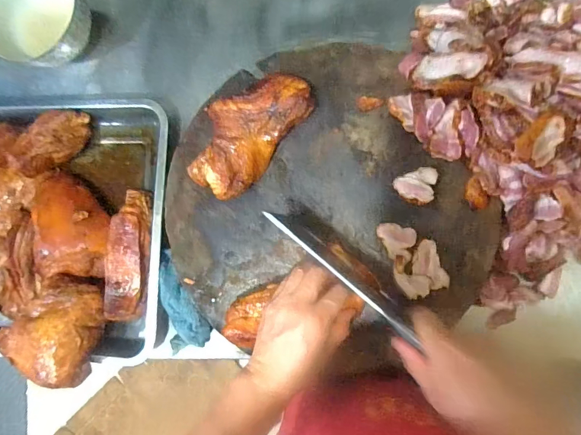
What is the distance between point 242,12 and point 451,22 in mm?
307

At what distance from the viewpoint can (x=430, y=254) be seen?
1.488 feet

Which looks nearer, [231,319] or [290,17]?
[231,319]

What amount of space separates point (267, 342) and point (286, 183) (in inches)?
8.04

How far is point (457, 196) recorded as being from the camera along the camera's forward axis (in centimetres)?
45.5

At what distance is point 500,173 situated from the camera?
43.8 centimetres

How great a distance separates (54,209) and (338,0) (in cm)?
52.9

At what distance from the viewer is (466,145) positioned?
0.442 m

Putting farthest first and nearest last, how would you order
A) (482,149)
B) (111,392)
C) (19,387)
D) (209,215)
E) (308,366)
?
(19,387) → (111,392) → (209,215) → (482,149) → (308,366)

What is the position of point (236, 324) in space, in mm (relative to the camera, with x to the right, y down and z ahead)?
(-65, 129, 465)

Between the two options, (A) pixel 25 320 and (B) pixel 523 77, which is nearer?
(B) pixel 523 77

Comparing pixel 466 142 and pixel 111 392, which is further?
pixel 111 392

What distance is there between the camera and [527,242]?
462 mm

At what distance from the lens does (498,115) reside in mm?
415

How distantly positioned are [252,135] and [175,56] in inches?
9.83

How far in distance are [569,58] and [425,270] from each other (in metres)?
0.259

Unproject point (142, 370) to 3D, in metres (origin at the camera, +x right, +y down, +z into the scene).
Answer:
(-0.542, 0.560, 1.412)

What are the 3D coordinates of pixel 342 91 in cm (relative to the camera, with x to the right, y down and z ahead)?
(6.6, -16.0, 49.0)

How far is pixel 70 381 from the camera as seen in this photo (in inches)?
21.44

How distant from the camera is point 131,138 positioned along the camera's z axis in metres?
0.615

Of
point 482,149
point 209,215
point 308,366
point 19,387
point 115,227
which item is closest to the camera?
point 308,366

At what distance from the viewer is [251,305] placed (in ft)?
1.543

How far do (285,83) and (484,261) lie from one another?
0.318 meters
